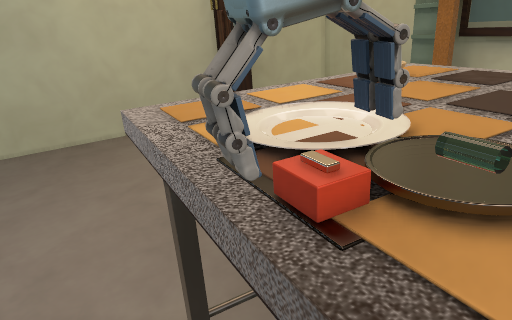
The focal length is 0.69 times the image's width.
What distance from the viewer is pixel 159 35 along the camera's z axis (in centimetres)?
327.1

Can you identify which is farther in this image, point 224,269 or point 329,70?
point 329,70

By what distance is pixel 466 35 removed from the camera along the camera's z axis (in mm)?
2667

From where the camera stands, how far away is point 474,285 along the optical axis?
0.22 m

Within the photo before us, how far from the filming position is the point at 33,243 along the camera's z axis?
1720 mm

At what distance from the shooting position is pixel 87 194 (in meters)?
2.20

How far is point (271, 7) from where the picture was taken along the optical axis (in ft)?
0.70

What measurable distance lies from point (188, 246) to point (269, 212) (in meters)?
0.59

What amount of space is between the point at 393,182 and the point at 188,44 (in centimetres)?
339.6

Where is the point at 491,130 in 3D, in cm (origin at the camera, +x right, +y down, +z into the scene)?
(32.2, -4.0, 48.6)

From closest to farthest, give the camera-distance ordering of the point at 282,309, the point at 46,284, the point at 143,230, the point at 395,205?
1. the point at 282,309
2. the point at 395,205
3. the point at 46,284
4. the point at 143,230

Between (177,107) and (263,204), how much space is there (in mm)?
480

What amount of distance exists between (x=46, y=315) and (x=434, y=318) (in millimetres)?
1440

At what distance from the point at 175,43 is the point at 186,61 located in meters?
0.19

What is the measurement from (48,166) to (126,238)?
1443mm

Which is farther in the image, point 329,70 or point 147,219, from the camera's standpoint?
point 329,70

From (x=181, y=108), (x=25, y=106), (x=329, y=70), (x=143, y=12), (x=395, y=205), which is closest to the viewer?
(x=395, y=205)

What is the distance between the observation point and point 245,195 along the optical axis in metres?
0.36

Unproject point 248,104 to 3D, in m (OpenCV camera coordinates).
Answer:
(-0.016, -0.116, 0.743)

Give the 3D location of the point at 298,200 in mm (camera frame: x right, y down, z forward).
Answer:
(37, 36, 314)

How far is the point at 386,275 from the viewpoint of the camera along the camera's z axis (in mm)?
239

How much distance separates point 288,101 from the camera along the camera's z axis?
74.9 centimetres

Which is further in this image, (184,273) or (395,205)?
(184,273)
